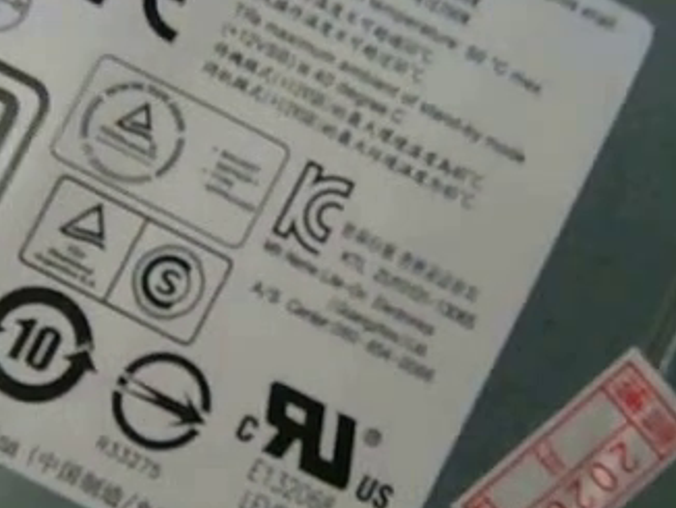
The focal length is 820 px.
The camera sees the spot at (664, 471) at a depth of 5.0 cm.
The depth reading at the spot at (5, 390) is 4.8 cm.
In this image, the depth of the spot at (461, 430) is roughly 4.9 cm.
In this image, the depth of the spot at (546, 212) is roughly 5.1 cm.
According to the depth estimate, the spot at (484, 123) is 5.2 cm from the camera.
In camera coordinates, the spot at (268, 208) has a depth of 5.0 cm.
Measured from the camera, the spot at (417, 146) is 5.2 cm away.
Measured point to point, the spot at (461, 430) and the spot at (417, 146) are 1.8 cm apart.
